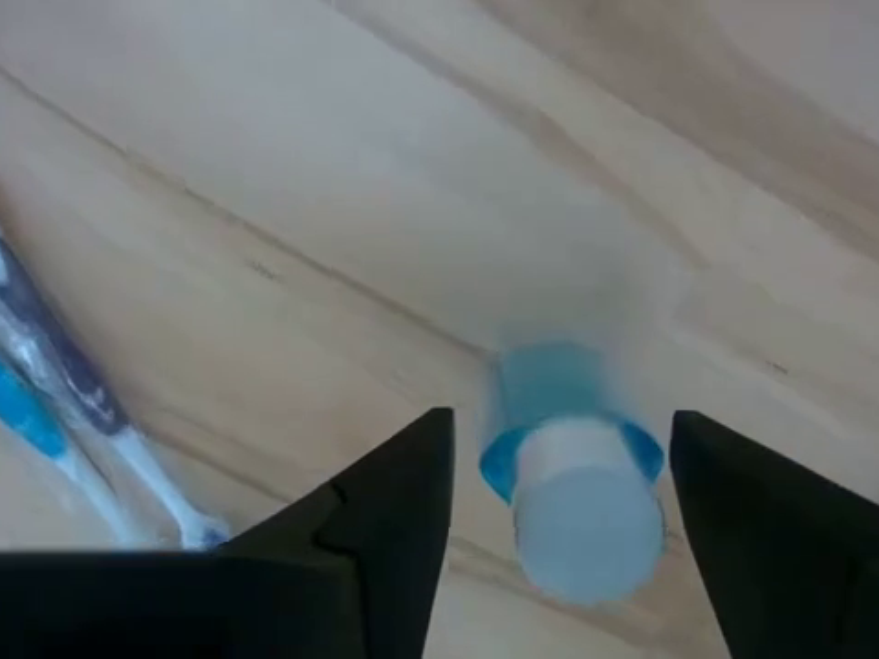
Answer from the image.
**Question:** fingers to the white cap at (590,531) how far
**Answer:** ~2.4 cm

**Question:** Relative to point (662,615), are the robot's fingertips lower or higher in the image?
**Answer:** higher

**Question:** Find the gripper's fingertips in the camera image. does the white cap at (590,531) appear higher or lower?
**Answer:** lower

